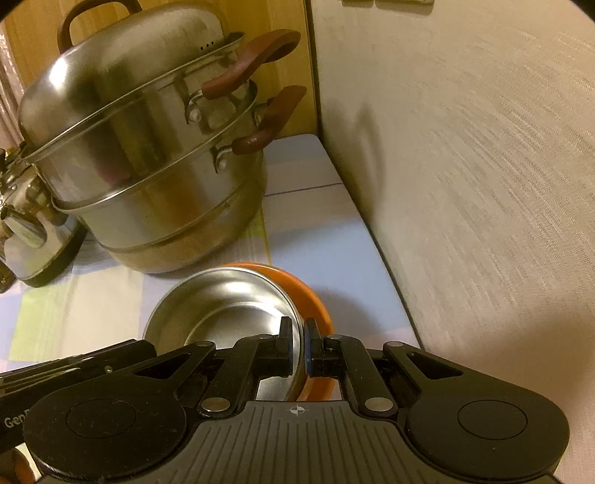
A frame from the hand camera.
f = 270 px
(1) If I drew a straight line from the point at (359, 373) to the point at (383, 30), how long would it be, in inches? Roughly is fine. Answer in JSON.
Solution: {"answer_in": 10}
(2) Which has more distance from the camera: the point at (359, 373) or the point at (351, 264)? Answer in JSON.
Solution: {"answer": "point at (351, 264)"}
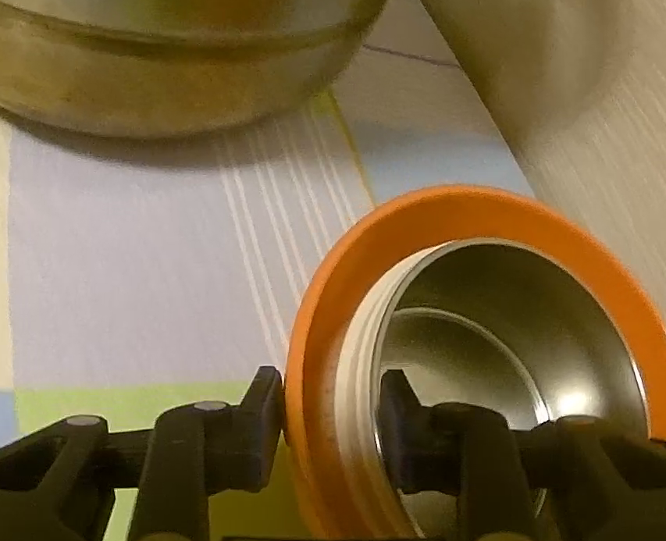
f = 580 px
(3) If I drew a straight line from the point at (216, 376) to the point at (65, 343), how long would it be, in inches? Roughly is fine. Answer in JSON.
Solution: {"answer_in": 2}
(4) Which has more distance from the camera: the point at (249, 286) or the point at (85, 300)? Answer in JSON.
Solution: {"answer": "point at (249, 286)"}
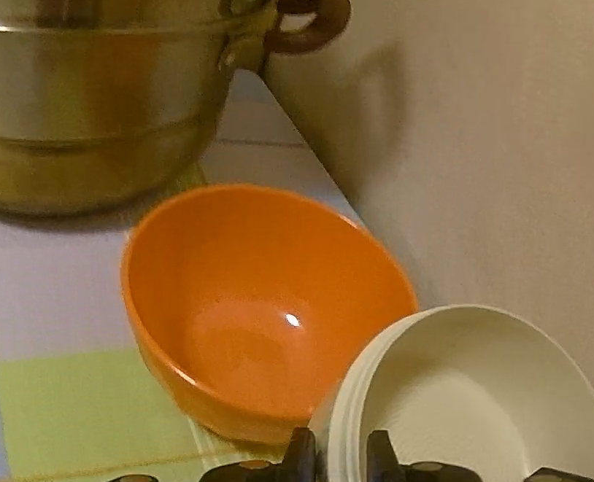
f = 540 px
(5) If I drew a straight line from the point at (257, 382) to the point at (339, 28), how long would it be, in inches? Roughly is fine. Answer in JSON.
Solution: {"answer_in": 9}
(6) Which has more distance from the camera: the point at (378, 474) or the point at (566, 170)? Answer in JSON.
Solution: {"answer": "point at (566, 170)"}
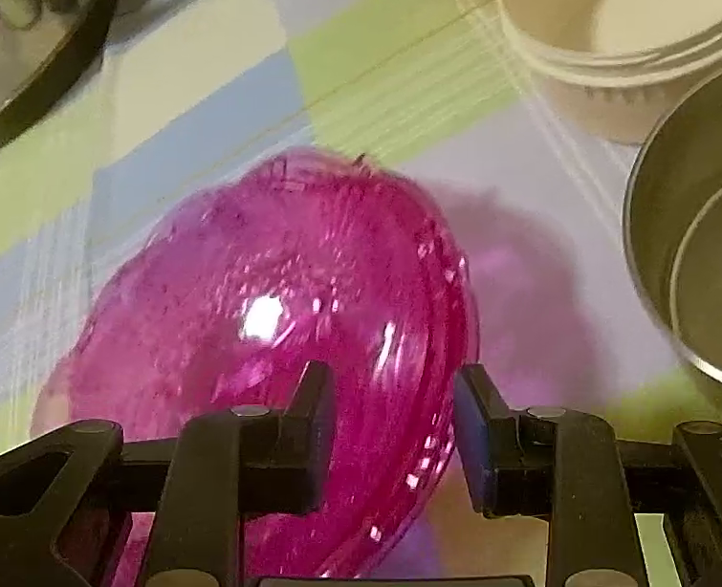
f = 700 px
(7) If I drew a straight line from the point at (225, 429) to the point at (427, 146), how long would it be, in inches? Roughly is fine. Answer in JSON.
Solution: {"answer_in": 9}
(8) Which has more distance from the camera: the point at (389, 2) or the point at (427, 146)? Answer in JSON.
Solution: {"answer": "point at (389, 2)"}
